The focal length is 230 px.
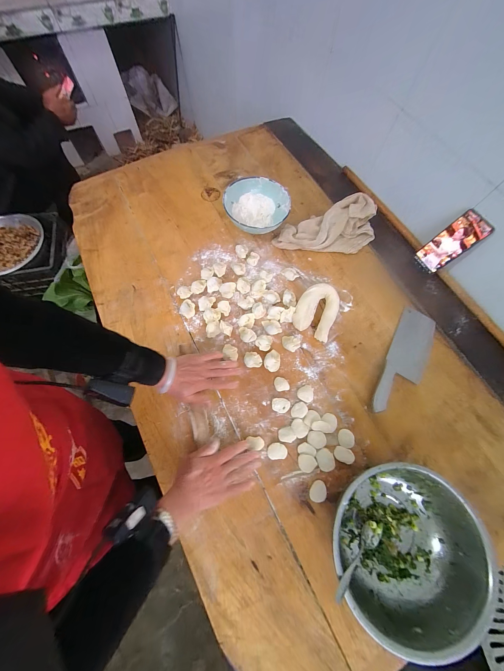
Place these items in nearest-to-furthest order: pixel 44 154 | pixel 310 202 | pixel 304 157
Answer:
pixel 310 202
pixel 304 157
pixel 44 154

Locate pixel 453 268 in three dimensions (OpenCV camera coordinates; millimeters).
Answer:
(548, -181, 620)

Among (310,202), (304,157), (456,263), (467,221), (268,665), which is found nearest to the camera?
(268,665)

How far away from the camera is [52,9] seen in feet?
3.328

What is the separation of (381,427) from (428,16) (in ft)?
2.631

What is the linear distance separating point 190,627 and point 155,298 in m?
1.260

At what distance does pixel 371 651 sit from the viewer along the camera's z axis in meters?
0.382

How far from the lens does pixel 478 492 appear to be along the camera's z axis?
1.511ft

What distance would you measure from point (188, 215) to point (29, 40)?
1399 mm

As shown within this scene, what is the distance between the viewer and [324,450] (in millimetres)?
473

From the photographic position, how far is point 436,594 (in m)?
0.377

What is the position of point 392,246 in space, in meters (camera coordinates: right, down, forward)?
(0.410, -0.258, 0.664)

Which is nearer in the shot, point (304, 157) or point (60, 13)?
point (304, 157)

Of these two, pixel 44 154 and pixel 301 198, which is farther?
pixel 44 154

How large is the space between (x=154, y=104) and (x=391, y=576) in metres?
2.587

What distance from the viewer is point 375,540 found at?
409 millimetres

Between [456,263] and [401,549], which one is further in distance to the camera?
[456,263]

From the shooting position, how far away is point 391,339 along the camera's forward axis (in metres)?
0.562

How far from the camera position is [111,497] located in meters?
0.490

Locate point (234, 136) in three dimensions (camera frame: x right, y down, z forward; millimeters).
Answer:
(-63, -708, 811)

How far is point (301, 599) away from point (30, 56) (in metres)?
2.244

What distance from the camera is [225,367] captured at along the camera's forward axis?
1.618 feet

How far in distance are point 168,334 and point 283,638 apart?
0.599 metres
